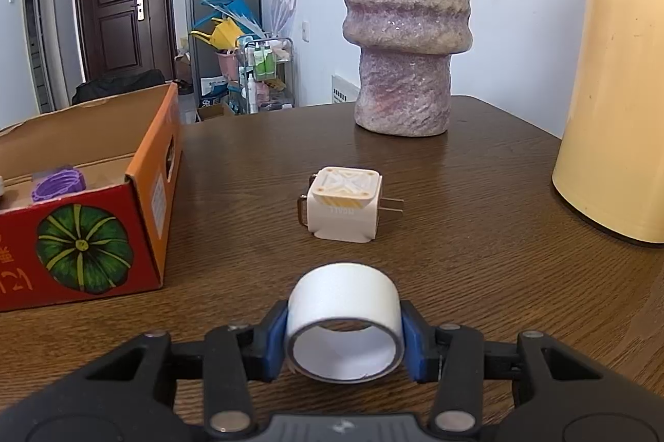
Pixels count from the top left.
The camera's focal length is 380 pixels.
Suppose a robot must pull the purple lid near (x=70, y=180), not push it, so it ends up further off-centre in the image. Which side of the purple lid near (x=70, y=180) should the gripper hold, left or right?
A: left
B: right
A: left
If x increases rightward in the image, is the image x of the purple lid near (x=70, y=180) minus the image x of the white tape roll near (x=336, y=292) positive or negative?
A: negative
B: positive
A: negative
